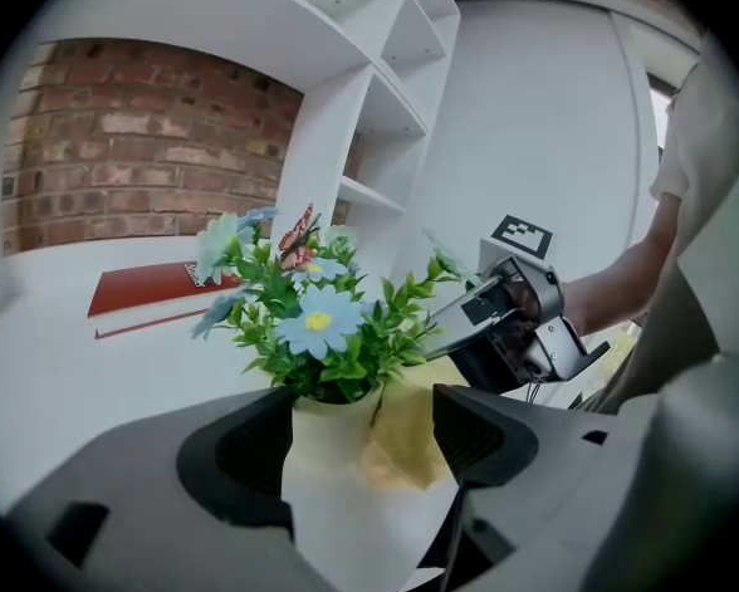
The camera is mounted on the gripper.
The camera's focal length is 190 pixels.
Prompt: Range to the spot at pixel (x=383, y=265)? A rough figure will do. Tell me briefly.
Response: 591mm.

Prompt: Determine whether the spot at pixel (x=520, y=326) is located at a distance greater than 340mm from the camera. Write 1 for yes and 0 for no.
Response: 0

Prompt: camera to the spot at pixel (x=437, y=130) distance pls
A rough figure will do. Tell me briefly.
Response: Around 446mm.

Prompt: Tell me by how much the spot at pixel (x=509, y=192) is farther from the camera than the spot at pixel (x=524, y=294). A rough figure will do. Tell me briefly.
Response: 274mm, approximately.

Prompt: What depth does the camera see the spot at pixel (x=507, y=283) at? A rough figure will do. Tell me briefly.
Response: Looks like 138mm.

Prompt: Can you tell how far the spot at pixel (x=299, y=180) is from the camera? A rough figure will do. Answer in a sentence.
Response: It's roughly 377mm from the lens.

